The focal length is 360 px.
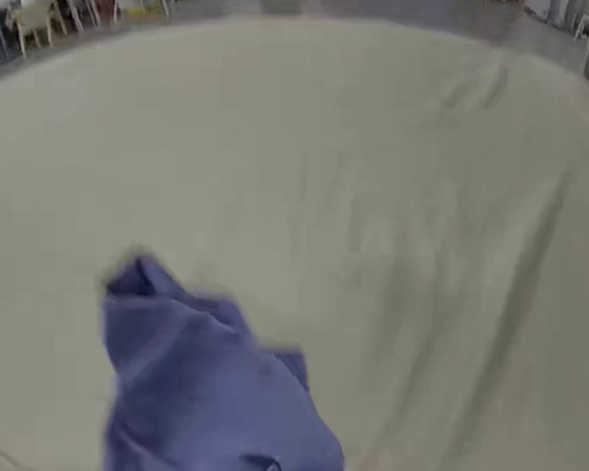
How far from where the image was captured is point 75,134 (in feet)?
1.765

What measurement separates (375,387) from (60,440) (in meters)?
0.239

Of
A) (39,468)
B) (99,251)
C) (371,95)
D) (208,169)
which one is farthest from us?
(371,95)

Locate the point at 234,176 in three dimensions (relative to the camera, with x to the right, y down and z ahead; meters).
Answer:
(-0.064, -0.066, 0.395)

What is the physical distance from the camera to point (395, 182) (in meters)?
0.376

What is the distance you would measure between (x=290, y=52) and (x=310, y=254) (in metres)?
0.550

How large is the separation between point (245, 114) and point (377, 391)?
409 millimetres

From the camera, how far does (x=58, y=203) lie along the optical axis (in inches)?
15.85

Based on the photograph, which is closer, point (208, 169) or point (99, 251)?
point (99, 251)

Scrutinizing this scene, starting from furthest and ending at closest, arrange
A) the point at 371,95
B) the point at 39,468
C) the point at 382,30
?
the point at 382,30, the point at 371,95, the point at 39,468

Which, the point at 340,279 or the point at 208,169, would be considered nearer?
the point at 340,279

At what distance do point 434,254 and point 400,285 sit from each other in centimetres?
5.0

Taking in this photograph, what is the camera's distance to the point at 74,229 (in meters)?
0.362

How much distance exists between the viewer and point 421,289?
28.1 centimetres

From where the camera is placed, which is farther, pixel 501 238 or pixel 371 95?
pixel 371 95

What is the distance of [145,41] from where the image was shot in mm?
925

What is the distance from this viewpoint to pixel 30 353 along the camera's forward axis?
0.255m

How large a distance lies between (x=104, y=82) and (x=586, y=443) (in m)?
0.969

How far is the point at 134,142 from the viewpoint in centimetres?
47.7

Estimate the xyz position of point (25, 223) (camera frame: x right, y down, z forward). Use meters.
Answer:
(-0.342, -0.038, 0.387)

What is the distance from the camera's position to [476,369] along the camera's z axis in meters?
0.231

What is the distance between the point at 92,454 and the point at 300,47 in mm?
777

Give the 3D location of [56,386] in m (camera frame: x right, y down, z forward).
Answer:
(-0.194, 0.111, 0.233)
